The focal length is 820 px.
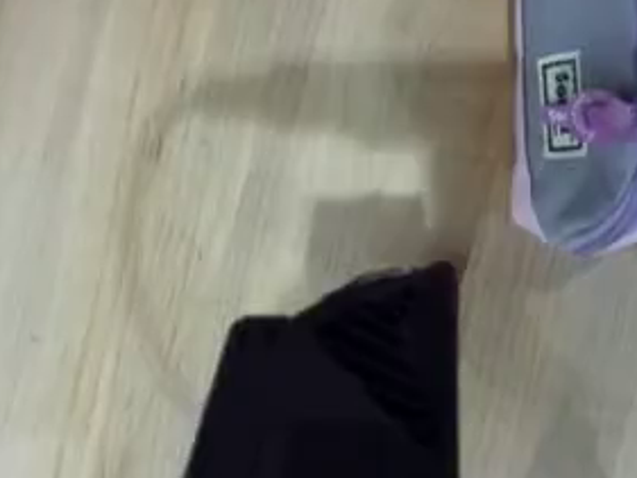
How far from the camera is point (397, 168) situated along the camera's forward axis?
371 millimetres

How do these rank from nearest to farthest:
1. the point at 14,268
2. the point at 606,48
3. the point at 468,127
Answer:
the point at 606,48 → the point at 468,127 → the point at 14,268

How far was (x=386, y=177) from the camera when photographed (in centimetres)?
37.2

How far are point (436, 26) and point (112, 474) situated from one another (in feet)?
0.82

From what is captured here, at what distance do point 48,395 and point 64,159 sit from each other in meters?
0.11

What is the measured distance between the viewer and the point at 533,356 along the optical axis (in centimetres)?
37.0

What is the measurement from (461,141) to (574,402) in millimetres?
131

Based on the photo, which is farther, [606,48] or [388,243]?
[388,243]

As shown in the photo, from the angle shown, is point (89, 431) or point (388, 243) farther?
point (89, 431)

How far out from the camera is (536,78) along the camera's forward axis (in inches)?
12.44

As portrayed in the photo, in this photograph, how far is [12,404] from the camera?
0.40 m

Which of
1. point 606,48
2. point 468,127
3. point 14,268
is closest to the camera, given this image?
point 606,48

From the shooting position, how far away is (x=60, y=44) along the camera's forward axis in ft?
1.27

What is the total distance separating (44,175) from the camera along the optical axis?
39.2 cm

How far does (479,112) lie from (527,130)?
1.63 inches

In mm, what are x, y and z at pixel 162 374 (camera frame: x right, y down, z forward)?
(-69, 61, 393)

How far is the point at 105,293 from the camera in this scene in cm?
39.3

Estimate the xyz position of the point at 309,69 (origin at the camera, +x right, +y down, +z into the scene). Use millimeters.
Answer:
(-3, -76, 372)

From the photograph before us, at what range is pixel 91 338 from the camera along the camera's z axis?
0.40m

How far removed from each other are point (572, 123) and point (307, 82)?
0.13 meters

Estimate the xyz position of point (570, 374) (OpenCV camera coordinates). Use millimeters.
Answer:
(115, 63, 368)

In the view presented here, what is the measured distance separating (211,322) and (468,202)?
12.8 centimetres

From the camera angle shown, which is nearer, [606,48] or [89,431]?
[606,48]
